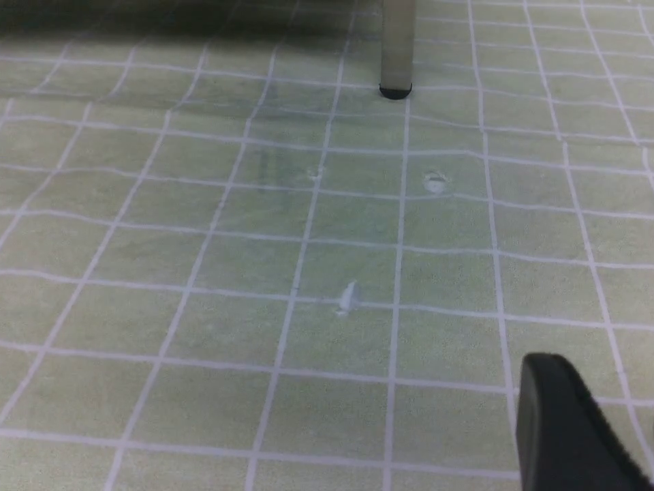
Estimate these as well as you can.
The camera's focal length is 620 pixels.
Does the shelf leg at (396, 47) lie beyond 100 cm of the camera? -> No.
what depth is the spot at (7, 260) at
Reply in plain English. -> It's 36.0 cm away.
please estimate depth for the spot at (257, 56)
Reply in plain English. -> I'd say 54.5 cm.
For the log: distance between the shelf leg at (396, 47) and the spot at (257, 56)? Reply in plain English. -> About 13.7 cm, straight-line.
